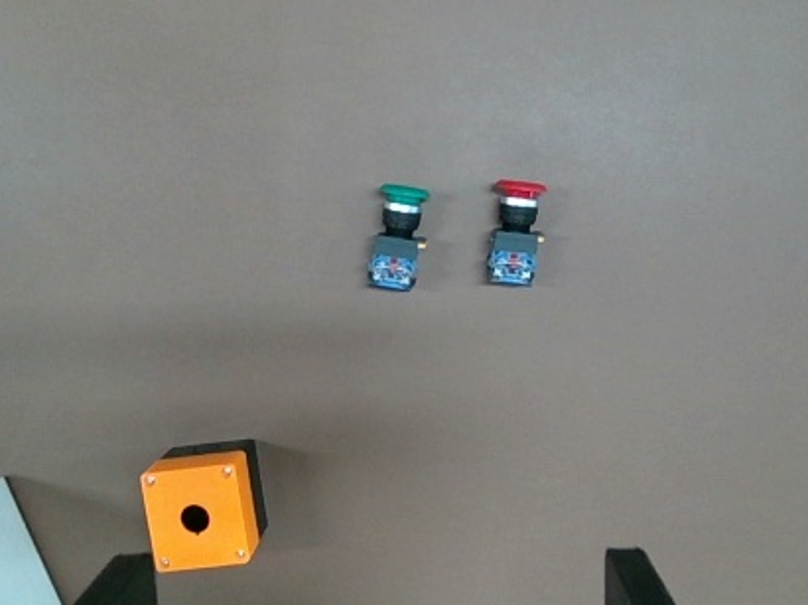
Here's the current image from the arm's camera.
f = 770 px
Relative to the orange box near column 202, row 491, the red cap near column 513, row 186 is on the right in the image.
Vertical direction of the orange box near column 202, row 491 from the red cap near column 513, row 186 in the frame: down
